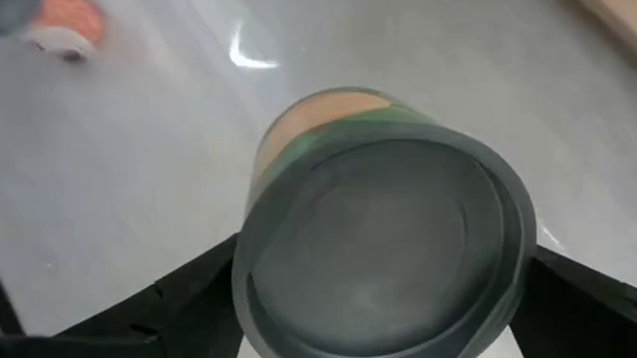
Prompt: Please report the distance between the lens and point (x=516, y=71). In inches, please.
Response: 10.7

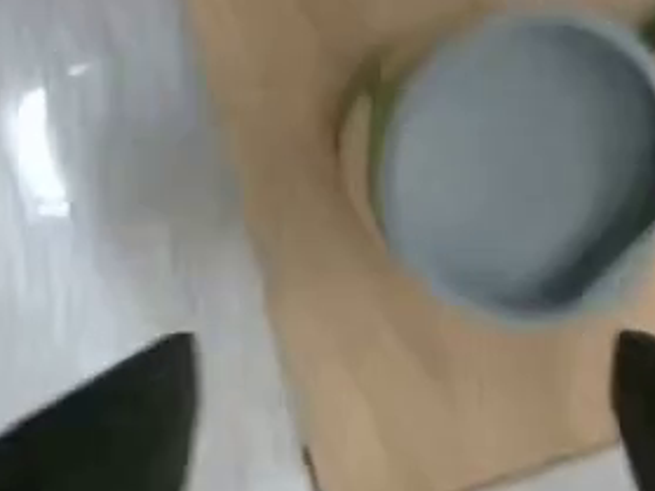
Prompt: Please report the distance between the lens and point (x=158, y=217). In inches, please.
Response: 9.5

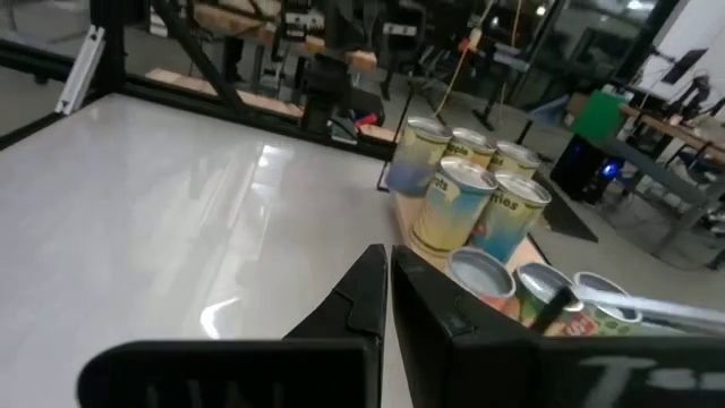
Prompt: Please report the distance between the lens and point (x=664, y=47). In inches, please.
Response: 159.3

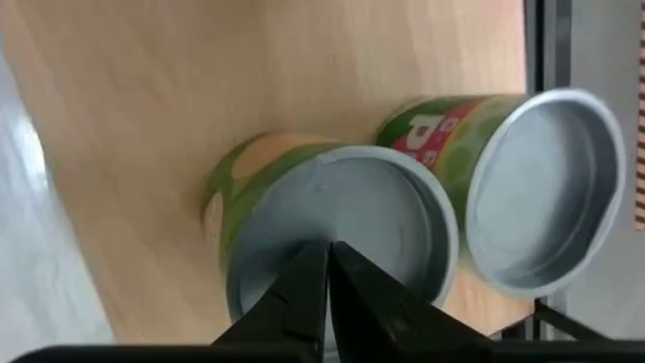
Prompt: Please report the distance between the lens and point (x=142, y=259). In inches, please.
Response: 5.3

